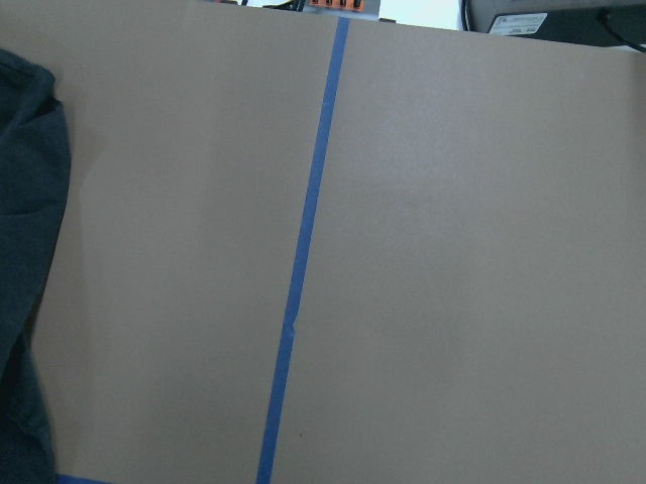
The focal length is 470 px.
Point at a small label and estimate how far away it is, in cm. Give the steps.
Position in the image: (526, 24)
Endpoints: (491, 26), (541, 23)
Span in the image = √((541 − 491)² + (26 − 23)²) = 50 px
Real span ≈ 5.0 cm
Distance from the camera = focal length × real span / span in the image = 470 × 5.0 / 50 = 47.0 cm
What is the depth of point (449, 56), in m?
0.400
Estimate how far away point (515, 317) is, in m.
0.350
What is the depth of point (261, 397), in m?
0.339
